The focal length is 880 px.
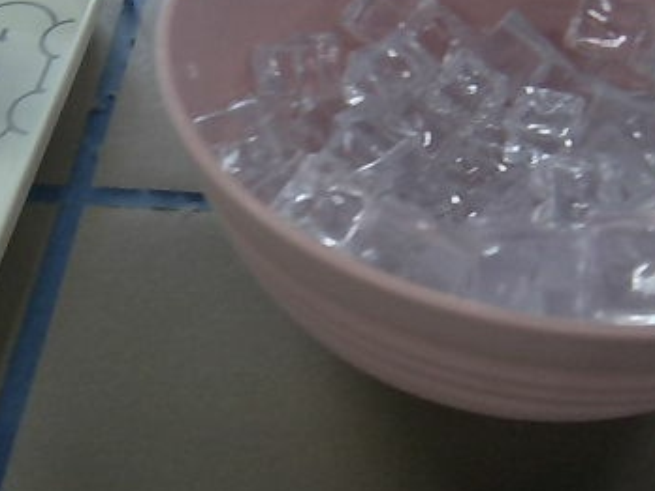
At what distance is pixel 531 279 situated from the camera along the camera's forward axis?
0.723ft

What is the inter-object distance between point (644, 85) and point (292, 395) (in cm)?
15.0

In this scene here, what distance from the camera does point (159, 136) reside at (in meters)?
0.349

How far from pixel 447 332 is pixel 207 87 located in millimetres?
116

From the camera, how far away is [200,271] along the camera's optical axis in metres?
0.302

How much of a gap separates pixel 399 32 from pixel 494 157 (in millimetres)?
62

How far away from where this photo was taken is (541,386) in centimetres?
18.9

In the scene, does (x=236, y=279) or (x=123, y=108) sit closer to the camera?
(x=236, y=279)

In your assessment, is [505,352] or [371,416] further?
[371,416]

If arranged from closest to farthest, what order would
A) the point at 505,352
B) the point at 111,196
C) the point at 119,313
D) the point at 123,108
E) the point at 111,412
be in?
1. the point at 505,352
2. the point at 111,412
3. the point at 119,313
4. the point at 111,196
5. the point at 123,108

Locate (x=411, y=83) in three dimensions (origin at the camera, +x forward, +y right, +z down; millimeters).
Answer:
(282, 26, -50)

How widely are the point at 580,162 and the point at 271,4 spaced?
0.357 ft

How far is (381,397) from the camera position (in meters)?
0.270

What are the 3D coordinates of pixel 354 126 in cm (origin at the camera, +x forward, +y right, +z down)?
(26.8, 0.8, -3.5)

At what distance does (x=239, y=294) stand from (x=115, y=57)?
14.6 centimetres

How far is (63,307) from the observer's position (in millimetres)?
289

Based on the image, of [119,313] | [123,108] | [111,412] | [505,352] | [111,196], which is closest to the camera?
[505,352]

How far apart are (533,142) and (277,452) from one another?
0.388 ft

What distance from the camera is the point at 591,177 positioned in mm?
257

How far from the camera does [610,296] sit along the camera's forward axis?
21.7 centimetres

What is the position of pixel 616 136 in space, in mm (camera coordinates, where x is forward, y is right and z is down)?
(266, 82, -31)

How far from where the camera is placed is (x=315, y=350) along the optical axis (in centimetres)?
28.2

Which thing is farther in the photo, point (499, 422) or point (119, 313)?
point (119, 313)
